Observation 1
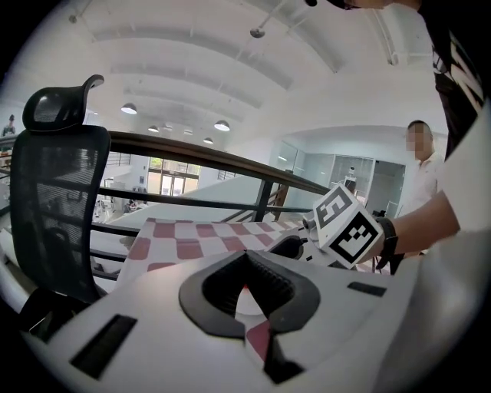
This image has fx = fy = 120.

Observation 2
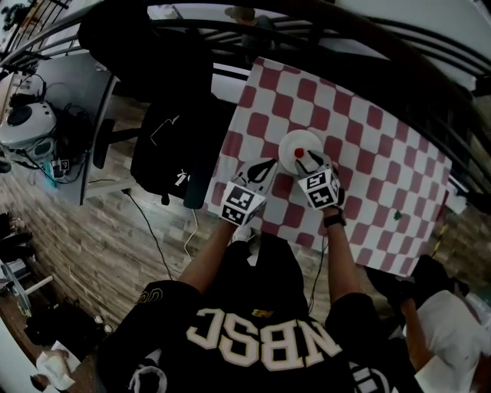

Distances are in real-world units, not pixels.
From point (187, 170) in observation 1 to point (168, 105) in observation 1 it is 4.3 m.
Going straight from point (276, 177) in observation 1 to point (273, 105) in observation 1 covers 4.1 m.
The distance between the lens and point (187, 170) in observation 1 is 7.5 m.
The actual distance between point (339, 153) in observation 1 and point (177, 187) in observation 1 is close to 9.1 m.
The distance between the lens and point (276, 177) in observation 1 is 0.7 m.
